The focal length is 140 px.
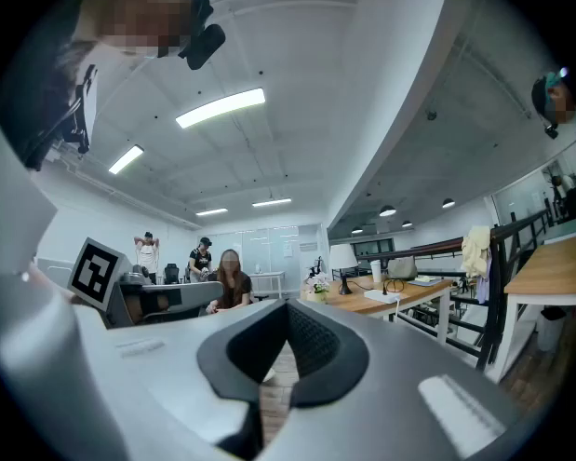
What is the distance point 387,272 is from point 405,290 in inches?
19.69

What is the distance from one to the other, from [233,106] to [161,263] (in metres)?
5.177

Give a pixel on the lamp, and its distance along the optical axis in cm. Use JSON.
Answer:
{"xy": [342, 260], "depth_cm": 91.1}

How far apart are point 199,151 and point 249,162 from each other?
4.383 feet

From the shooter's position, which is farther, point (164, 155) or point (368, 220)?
point (368, 220)

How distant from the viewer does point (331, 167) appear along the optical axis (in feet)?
10.881

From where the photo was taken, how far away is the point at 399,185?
13.548ft

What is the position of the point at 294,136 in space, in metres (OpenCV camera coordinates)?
(0.148, -2.130, 2.831)

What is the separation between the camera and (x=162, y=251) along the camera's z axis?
3934 mm

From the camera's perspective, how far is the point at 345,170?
252.3 centimetres

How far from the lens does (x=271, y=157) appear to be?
345.1cm

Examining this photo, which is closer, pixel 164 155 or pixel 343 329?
pixel 343 329

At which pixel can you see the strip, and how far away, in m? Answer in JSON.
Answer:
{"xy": [381, 295], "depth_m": 0.647}

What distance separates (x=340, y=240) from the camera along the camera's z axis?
6.102m

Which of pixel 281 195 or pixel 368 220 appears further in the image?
pixel 368 220

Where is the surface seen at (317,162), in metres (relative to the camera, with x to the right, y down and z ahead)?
(0.840, -1.918, 3.690)

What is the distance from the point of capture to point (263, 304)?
0.318ft

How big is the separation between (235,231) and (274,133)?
3726 mm

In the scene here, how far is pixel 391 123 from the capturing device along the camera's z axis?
979 mm
